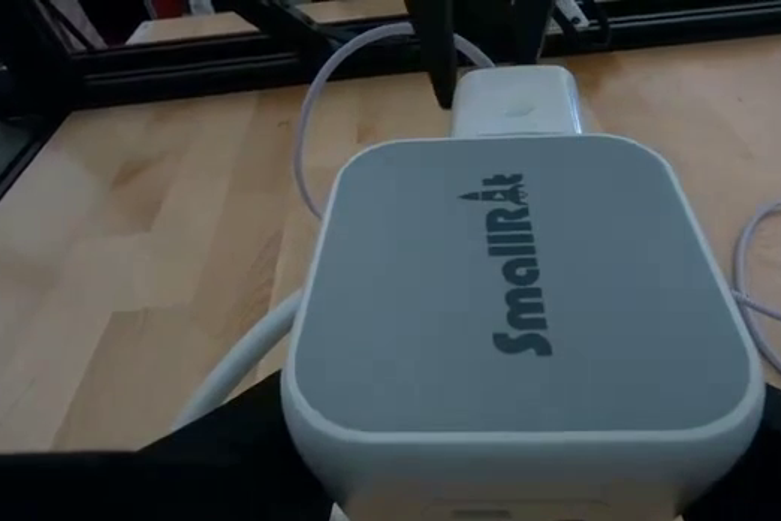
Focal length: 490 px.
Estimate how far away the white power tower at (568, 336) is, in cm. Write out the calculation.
True size ≈ 6.0 cm
Opposite edges: (291, 336), (748, 336)
Apparent size = 748 - 291 = 457 px
Distance from the camera = focal length * true size / apparent size = 490 * 6.0 / 457 = 6.4 cm
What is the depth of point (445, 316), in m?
0.066
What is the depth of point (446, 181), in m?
0.081
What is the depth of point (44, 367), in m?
0.237
